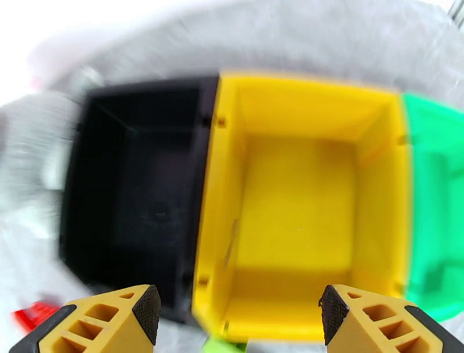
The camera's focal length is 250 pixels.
Would the black container at pixel (134, 189) have to move leftward in the picture to reach its centre?
no

If the wrist turned the camera away from the black container at pixel (134, 189), would it be turning left or right?
right

